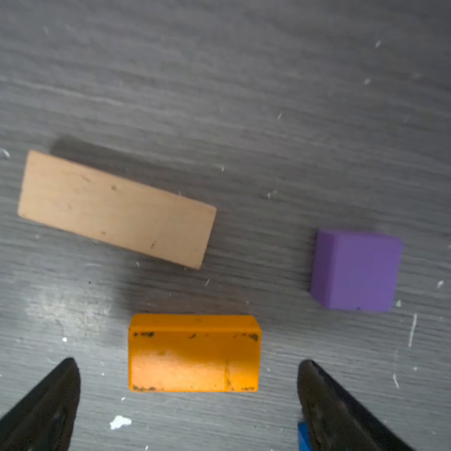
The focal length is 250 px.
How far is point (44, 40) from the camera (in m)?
0.10
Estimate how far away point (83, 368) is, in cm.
12.4
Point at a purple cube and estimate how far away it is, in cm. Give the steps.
Position in the image: (356, 264)
Endpoints: (351, 309), (360, 232)
Size in the image = √((360 − 351)² + (309 − 232)²) = 78 px
Real size ≈ 3.1 cm
Depth = focal length × real size / size in the image = 250 × 3.1 / 78 = 9.9 cm
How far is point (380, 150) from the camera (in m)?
0.11
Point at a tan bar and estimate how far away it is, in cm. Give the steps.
Position in the image: (75, 198)
Endpoints: (22, 182), (208, 238)
Size in the image = √((208 − 22)² + (238 − 182)²) = 194 px
Real size ≈ 7.4 cm
Depth = focal length × real size / size in the image = 250 × 7.4 / 194 = 9.5 cm
